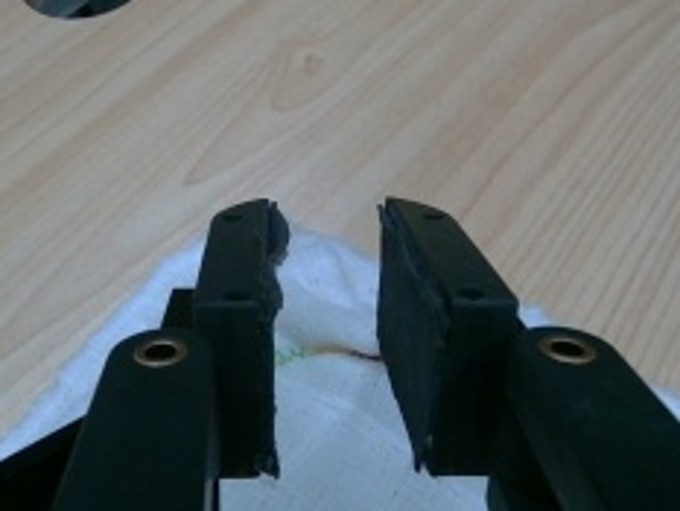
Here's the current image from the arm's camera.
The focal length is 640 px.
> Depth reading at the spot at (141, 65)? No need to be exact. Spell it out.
Eight inches
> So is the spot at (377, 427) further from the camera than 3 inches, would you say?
Yes
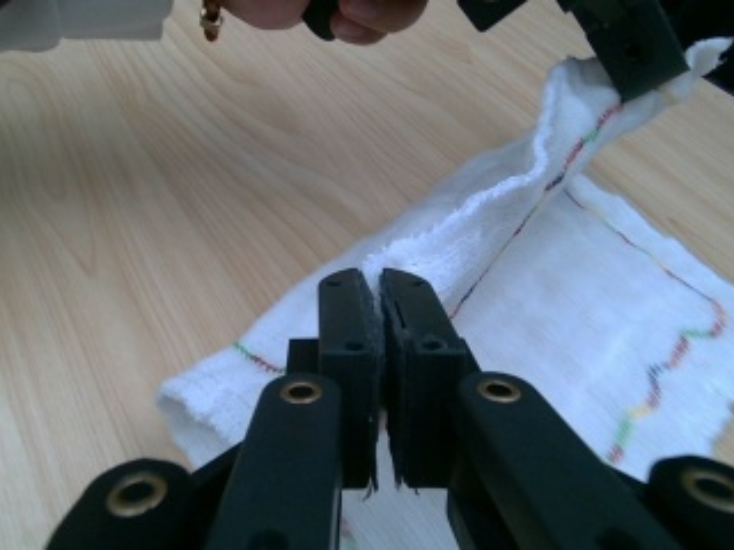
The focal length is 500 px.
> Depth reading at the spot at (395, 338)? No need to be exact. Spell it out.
Three inches
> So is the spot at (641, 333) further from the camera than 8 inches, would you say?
Yes
